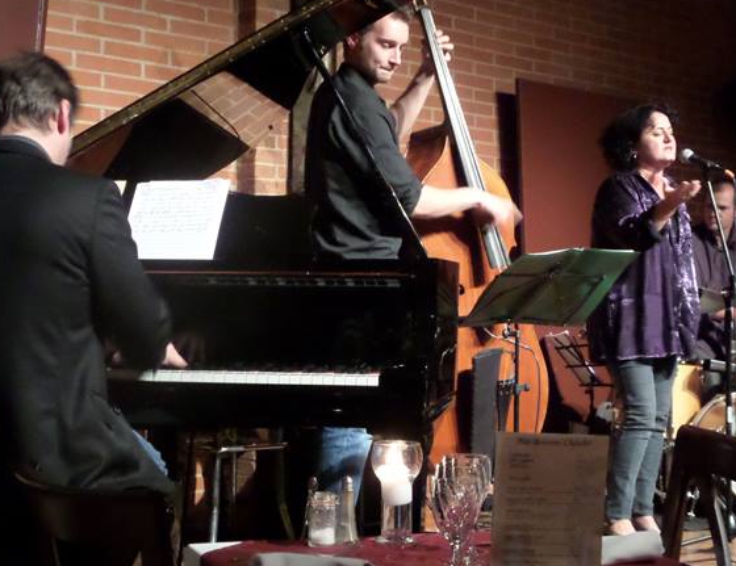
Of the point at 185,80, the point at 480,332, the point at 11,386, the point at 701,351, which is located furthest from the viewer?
the point at 701,351

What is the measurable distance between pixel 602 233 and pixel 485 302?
3.57ft

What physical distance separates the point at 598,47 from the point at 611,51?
0.13 meters

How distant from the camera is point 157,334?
2213 millimetres

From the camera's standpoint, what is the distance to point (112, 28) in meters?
4.44

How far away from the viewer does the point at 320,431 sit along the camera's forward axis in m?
3.14

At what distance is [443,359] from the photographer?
2.78 meters

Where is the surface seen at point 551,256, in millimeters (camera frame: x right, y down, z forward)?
(531, -76, 3075)

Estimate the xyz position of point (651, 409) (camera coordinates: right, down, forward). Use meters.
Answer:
(1.03, 0.46, 3.87)

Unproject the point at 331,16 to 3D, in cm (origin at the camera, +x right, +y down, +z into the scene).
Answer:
(-10, -74, 292)

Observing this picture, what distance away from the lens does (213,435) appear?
417cm

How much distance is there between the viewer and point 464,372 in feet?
12.1

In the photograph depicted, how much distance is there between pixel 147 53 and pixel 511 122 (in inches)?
87.6

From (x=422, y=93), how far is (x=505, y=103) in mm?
1659

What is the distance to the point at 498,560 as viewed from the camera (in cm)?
146

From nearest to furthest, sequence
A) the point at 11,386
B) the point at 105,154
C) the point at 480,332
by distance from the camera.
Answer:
1. the point at 11,386
2. the point at 105,154
3. the point at 480,332

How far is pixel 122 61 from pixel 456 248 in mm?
1724

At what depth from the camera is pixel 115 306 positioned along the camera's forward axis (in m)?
2.14

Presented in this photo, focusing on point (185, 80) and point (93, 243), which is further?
point (185, 80)

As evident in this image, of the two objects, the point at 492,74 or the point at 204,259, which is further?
the point at 492,74

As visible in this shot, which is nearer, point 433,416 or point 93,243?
point 93,243

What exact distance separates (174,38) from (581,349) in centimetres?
258

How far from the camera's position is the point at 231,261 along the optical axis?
2934 millimetres
